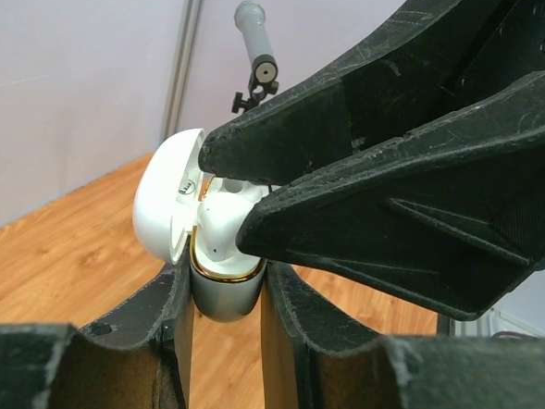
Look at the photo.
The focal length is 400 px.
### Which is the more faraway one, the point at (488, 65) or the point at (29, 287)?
The point at (29, 287).

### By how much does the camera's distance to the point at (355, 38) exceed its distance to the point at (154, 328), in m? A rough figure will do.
0.66 m.

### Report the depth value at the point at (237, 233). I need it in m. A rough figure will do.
0.10 m.

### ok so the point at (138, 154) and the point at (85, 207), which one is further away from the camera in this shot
The point at (138, 154).

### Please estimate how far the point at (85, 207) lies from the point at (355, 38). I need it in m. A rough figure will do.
0.58 m.

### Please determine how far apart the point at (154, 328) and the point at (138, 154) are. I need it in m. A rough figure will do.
0.88 m.

